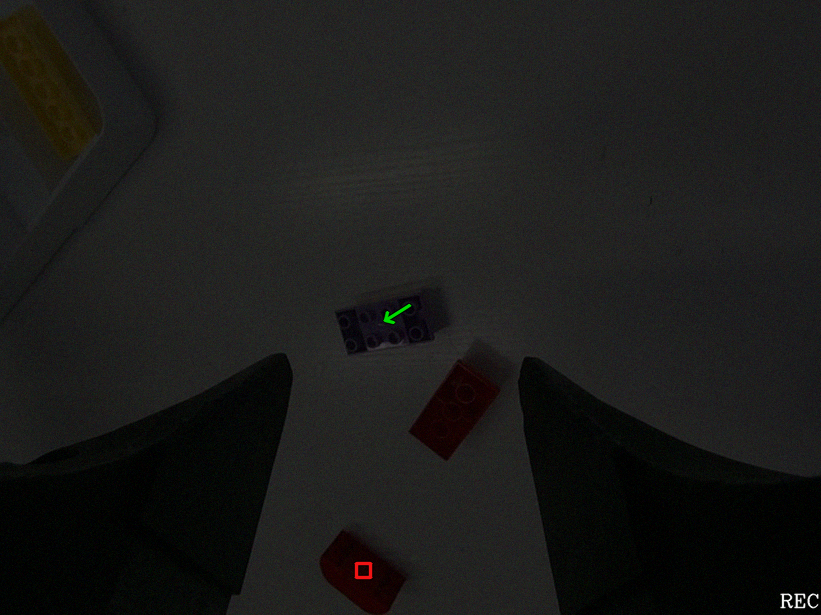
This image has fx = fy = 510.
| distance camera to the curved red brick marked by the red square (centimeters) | 38.0 |
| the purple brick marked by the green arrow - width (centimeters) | 3.1 |
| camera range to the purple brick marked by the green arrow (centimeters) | 32.1 |
